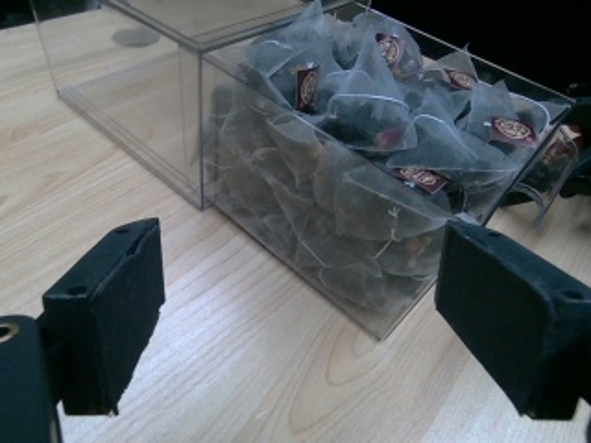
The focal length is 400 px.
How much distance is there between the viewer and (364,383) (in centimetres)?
20.4

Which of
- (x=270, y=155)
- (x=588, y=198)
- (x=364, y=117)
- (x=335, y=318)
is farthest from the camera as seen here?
(x=588, y=198)

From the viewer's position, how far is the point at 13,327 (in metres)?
0.061

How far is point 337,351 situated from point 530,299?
0.151 metres

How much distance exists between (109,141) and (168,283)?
14.1 centimetres

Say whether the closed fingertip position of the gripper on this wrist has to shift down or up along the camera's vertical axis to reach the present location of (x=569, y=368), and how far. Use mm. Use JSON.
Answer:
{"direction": "down", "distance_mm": 17}

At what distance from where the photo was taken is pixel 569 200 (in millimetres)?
341

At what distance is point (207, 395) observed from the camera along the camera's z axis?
18.5 centimetres

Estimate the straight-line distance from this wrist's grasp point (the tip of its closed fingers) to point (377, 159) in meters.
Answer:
0.083

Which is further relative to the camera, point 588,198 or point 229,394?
point 588,198

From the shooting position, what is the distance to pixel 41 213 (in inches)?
9.39

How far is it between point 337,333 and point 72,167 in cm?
21.2

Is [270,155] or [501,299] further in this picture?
[270,155]

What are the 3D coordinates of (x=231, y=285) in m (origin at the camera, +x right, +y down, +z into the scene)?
(-0.037, 0.037, 0.229)

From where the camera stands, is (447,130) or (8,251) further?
(8,251)

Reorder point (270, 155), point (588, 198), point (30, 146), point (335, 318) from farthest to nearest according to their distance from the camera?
point (588, 198) → point (30, 146) → point (335, 318) → point (270, 155)

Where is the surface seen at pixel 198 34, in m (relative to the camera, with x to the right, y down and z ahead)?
(-0.048, -0.093, 0.195)

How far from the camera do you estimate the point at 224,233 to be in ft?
0.833

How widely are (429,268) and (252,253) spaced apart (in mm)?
105

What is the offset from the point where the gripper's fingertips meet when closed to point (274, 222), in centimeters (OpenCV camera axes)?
(-1.2, -0.7, 11.5)

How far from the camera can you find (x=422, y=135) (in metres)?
0.183

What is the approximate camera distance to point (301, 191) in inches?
7.94

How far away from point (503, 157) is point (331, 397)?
13.5 cm

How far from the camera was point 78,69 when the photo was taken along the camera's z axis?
10.75 inches

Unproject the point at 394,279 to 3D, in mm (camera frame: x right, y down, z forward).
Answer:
(47, 28, 197)

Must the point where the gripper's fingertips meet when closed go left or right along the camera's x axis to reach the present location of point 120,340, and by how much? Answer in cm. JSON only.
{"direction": "left", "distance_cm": 3.2}

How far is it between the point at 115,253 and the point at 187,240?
170 millimetres
